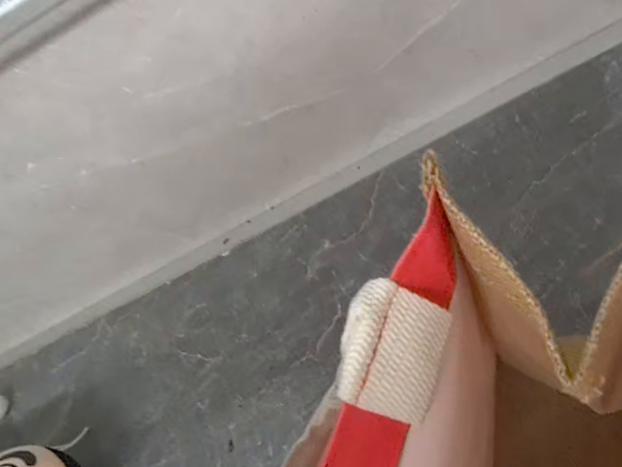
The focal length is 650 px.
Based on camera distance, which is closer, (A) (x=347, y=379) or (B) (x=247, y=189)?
(A) (x=347, y=379)

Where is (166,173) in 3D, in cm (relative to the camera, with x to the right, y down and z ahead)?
(-10.9, -4.4, 59.6)

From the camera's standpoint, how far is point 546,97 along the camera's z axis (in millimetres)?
515

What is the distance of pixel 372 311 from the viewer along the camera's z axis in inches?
8.38

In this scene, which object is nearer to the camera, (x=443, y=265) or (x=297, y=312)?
(x=443, y=265)

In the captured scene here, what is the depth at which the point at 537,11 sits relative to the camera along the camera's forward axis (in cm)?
48.2

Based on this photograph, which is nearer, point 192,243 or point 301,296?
point 301,296

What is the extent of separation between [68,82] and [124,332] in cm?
22.7

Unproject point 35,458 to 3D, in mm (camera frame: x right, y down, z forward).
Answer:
(-193, 158, 545)

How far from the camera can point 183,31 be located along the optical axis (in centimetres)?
49.7

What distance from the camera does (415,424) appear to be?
0.218 meters

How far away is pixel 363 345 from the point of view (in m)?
0.211

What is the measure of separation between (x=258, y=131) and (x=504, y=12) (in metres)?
0.216

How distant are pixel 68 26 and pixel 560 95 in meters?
0.352

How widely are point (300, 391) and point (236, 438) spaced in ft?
0.202

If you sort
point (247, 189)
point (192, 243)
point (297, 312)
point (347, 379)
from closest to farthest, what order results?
point (347, 379), point (297, 312), point (247, 189), point (192, 243)

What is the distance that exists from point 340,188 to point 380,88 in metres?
0.098

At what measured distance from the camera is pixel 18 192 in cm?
60.5

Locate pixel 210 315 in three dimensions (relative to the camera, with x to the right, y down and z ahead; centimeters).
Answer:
(-7.9, 6.9, 61.1)

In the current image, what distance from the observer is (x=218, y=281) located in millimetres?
624

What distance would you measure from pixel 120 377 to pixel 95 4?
30.2 centimetres

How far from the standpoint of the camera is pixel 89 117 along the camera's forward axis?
1.806 ft

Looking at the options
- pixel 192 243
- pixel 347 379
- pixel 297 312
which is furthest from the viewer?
pixel 192 243
